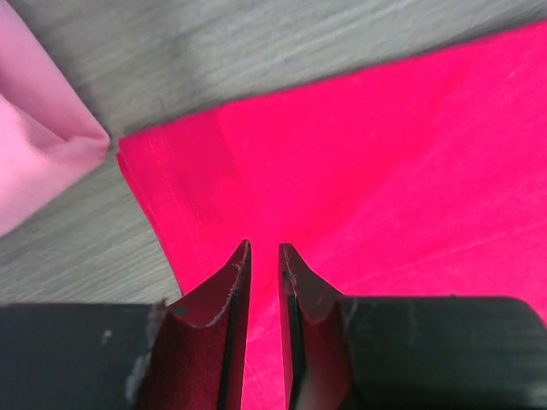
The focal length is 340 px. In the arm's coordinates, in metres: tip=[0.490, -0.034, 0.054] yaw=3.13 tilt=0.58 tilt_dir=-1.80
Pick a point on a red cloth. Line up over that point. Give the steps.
Red cloth: pixel (399, 172)
Where the gripper would land: (257, 219)
Error right in the picture ~ 0.079 m
Error up in the picture ~ 0.024 m
Picture right, in the arm's axes = (cos(yaw), sin(yaw)) = (cos(3.13), sin(3.13)) = (-1.000, 0.012)
Picture up, in the arm's axes = (-sin(yaw), cos(yaw)) = (-0.012, -1.000)
Move = error right * picture right + error up * picture up = 0.079 * (-1.000, 0.012) + 0.024 * (-0.012, -1.000) = (-0.079, -0.023) m
New position = tip + move = (0.490, -0.034) + (-0.079, -0.023) = (0.411, -0.057) m
Distance to move = sqrt((-0.079)**2 + (-0.023)**2) = 0.082 m
Lined up before moving (within 0.02 m)? 0.082 >= 0.02, so no
